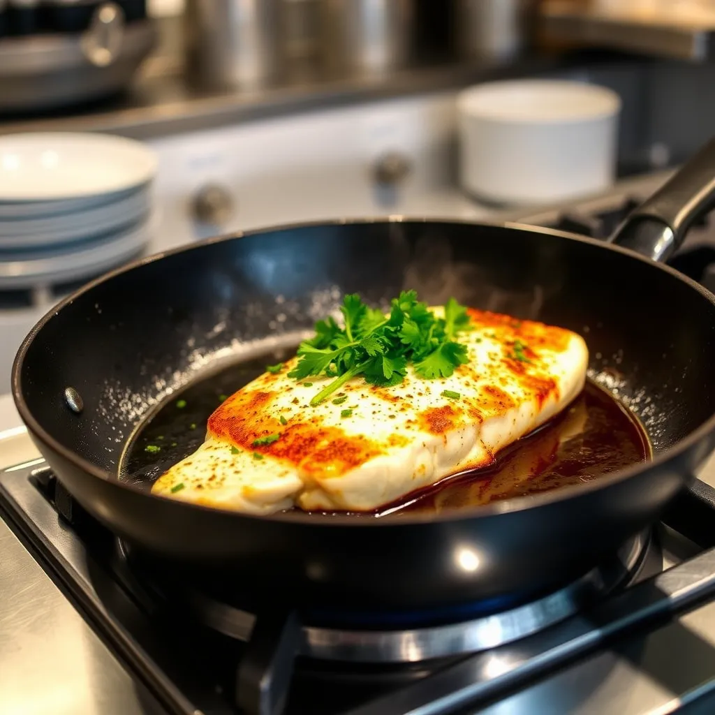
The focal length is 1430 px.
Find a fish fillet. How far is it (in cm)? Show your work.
Position in the image: (381, 425)
Endpoints: (152, 489), (585, 364)
Apparent size = √((585 − 152)² + (489 − 364)²) = 451 px
Physical size ≈ 17.3 cm
Depth = focal length × physical size / apparent size = 1430 × 17.3 / 451 = 54.9 cm
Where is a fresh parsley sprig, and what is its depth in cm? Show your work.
Position in the image: (384, 343)
Endpoints: (288, 373), (470, 327)
Apparent size = √((470 − 288)² + (373 − 327)²) = 188 px
Physical size ≈ 7.6 cm
Depth = focal length × physical size / apparent size = 1430 × 7.6 / 188 = 57.8 cm
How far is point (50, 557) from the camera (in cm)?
50.6
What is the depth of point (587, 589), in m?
0.48
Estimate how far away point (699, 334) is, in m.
0.57
